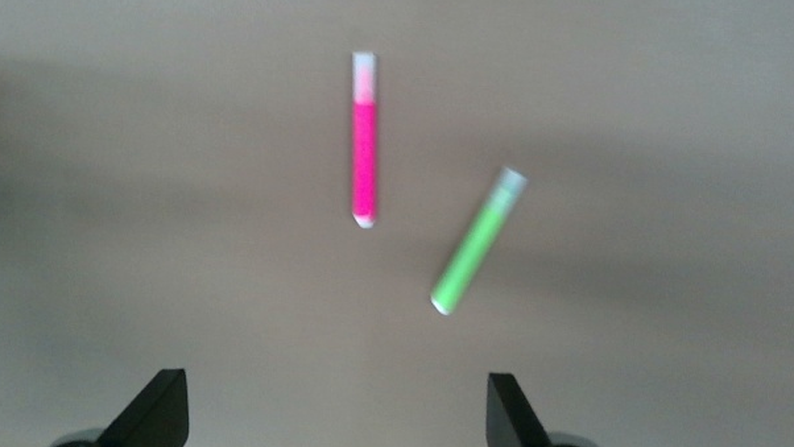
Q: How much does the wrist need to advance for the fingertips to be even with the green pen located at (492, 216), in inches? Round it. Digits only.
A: 9
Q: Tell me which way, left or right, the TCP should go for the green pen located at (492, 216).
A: right
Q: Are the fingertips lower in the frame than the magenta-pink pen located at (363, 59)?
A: Yes
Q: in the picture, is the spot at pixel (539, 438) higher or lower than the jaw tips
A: Lower
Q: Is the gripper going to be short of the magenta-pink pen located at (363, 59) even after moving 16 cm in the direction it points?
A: Yes
